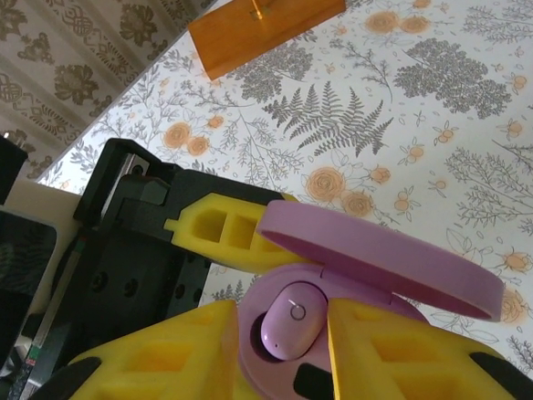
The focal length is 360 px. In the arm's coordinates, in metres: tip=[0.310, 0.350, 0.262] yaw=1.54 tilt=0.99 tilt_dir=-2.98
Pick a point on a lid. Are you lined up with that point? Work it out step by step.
Lid: at (370, 253)
Going straight down, the gripper lands at: (286, 318)
Gap right in the image ≈ 0.025 m
Gap up in the image ≈ 0.008 m
Image right, in the arm's axes = (cos(yaw), sin(yaw)) = (cos(1.54), sin(1.54)) = (0.031, 1.000)
Image up, in the arm's axes = (-sin(yaw), cos(yaw)) = (-1.000, 0.031)
Move = gap right × image right + gap up × image up = 0.025 × (0.031, 1.000) + 0.008 × (-1.000, 0.031) = (-0.007, 0.025) m
New position = tip + move = (0.310, 0.350) + (-0.007, 0.025) = (0.303, 0.375) m
Distance to move = √((-0.007)² + 0.025²) = 0.026 m
Lined up (within 0.02 m)? 0.026 ≥ 0.02, so no
